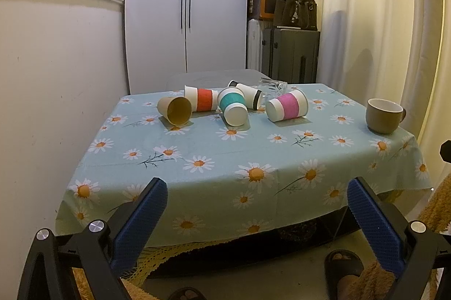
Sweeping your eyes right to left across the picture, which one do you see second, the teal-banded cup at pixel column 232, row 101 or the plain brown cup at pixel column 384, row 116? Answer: the teal-banded cup
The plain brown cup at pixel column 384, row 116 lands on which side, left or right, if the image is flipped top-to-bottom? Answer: right
